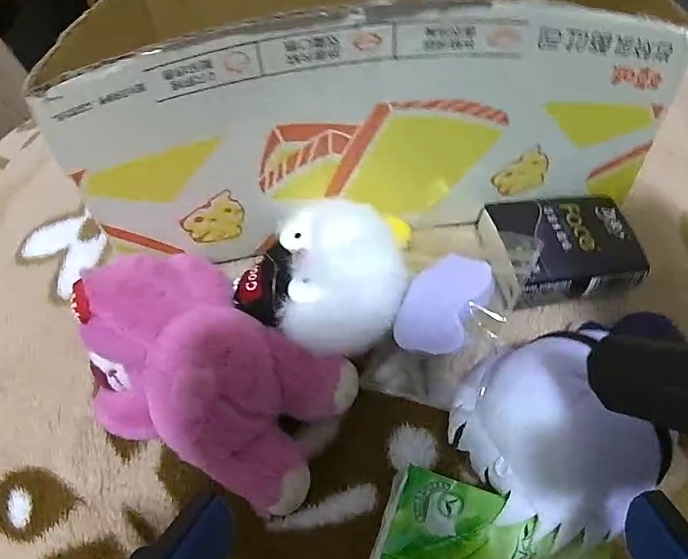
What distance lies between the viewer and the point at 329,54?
136 millimetres

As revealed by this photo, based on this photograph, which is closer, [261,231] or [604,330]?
[604,330]

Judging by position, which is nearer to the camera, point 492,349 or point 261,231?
point 492,349

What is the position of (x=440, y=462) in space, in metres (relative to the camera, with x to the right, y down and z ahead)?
(0.033, 0.065, 0.157)

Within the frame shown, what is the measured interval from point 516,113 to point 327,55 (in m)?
0.07

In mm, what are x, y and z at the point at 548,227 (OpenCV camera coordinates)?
(83, -24, 183)

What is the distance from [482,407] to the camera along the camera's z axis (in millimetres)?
139

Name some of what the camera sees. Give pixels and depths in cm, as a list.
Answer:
- white fluffy plush (344, 281): 16.0 cm
- pink plush bear (199, 365): 14.5 cm
- open cardboard box (360, 58): 13.9 cm

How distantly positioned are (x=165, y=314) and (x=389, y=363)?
0.08 metres

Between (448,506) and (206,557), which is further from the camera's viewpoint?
(448,506)

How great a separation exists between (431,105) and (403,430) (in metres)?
0.12

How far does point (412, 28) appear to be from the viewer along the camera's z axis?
0.429 ft

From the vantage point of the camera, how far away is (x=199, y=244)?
0.20 m

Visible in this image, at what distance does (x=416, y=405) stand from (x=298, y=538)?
0.07 meters

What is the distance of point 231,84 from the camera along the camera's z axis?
141 millimetres

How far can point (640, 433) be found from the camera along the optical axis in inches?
4.47

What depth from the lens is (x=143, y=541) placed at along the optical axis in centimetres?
15.2

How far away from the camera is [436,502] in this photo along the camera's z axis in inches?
4.83
